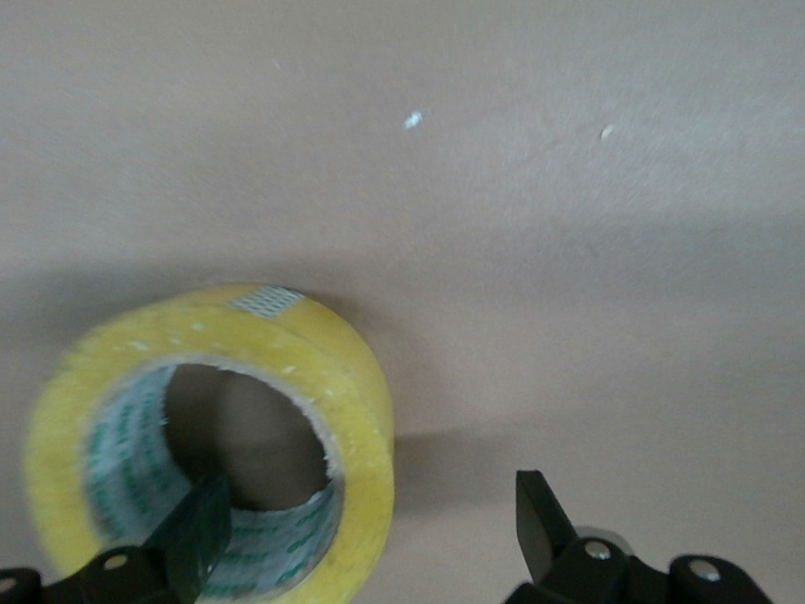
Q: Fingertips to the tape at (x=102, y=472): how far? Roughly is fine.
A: The fingertips are 0.08 m from the tape at (x=102, y=472).
